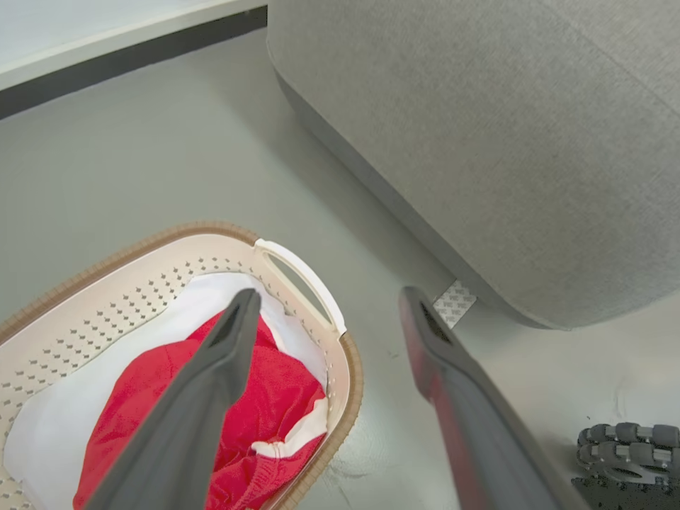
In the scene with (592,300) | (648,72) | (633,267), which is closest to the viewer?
(648,72)

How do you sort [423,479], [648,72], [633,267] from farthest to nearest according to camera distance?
[423,479], [633,267], [648,72]

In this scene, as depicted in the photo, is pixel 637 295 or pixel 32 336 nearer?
pixel 32 336

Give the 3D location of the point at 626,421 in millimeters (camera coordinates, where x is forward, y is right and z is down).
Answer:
(496, 417, 242)

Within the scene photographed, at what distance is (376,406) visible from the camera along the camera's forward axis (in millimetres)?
428

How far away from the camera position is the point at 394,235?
549 mm

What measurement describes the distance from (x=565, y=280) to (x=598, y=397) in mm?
291

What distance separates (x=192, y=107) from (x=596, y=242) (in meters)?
0.593

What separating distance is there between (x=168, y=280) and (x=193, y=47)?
19.73 inches

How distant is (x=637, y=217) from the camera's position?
27.6 cm

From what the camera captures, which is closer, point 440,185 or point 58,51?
point 440,185

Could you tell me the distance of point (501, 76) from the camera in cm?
29.4

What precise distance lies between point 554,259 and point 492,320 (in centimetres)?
20.9

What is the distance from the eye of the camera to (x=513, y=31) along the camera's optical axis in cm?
28.2

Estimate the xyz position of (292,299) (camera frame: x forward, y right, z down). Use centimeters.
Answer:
(33.2, -4.7, 4.4)

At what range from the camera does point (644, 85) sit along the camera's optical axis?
0.839 ft

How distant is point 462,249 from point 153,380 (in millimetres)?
353

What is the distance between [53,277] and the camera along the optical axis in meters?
0.407

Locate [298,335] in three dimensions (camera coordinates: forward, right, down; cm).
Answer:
(35.5, -4.4, 8.4)

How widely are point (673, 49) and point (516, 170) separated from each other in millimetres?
132

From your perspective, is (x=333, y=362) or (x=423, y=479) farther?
(x=423, y=479)

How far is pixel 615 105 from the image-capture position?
262mm

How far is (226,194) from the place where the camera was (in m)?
0.518
